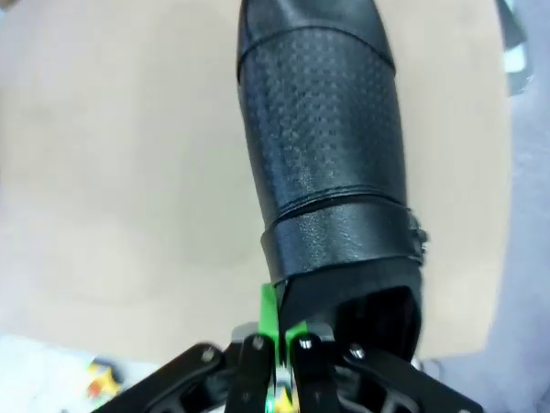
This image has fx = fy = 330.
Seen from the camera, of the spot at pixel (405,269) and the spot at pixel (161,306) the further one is the spot at pixel (161,306).
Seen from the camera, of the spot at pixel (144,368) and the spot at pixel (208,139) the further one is the spot at pixel (144,368).
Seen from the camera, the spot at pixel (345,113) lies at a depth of 11.7 cm.
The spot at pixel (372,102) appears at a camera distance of 12.1 cm.
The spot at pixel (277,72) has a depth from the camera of 12.2 cm.
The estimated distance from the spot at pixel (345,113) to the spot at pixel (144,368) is 83.5 cm.
